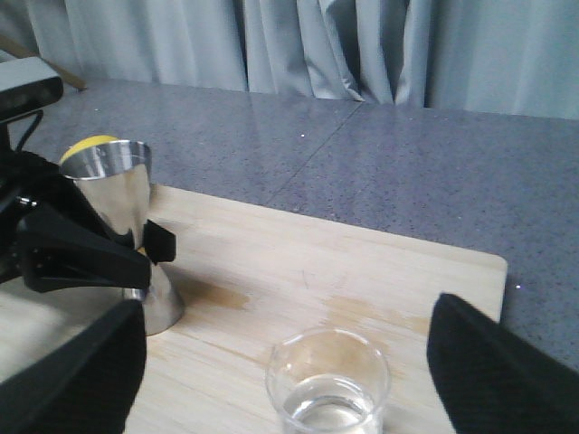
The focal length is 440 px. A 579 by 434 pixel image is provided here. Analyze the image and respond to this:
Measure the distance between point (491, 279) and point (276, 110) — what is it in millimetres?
432

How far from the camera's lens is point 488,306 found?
0.279 metres

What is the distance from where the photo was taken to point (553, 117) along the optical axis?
55.6cm

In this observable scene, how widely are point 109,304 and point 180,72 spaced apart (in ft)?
1.882

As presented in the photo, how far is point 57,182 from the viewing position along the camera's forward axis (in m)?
0.274

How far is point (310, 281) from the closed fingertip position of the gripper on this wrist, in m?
0.194

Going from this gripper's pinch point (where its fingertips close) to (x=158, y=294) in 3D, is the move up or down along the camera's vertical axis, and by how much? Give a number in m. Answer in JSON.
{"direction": "down", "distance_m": 0.022}

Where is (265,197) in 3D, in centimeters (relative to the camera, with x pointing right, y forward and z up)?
(-2.8, 44.7, 1.0)

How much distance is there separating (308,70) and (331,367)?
21.75 inches

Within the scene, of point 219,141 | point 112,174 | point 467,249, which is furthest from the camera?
point 219,141

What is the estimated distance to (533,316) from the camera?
292 mm

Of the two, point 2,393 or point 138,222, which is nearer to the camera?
point 2,393

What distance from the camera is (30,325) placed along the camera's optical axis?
0.971 feet

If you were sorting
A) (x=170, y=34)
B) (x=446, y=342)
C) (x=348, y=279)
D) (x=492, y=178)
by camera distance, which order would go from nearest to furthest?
(x=446, y=342) → (x=348, y=279) → (x=492, y=178) → (x=170, y=34)

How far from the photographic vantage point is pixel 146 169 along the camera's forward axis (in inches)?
9.78

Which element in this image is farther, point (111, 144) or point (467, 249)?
point (467, 249)

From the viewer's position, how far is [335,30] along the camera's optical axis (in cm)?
59.8

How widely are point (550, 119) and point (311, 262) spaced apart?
40.3cm

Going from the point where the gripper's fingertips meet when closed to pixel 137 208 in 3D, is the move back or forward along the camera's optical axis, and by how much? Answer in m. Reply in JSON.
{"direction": "forward", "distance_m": 0.135}

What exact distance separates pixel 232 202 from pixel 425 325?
21.0 centimetres

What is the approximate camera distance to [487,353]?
0.288 feet

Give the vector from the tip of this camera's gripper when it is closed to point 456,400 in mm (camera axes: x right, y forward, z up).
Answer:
(37, -15, -12)

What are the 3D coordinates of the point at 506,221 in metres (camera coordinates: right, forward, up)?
(0.183, 0.383, -0.012)

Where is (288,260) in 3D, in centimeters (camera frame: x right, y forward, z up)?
(-0.4, 33.1, -4.0)

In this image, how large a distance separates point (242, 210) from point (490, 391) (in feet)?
1.058

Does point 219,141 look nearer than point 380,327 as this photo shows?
No

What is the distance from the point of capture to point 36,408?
0.068 m
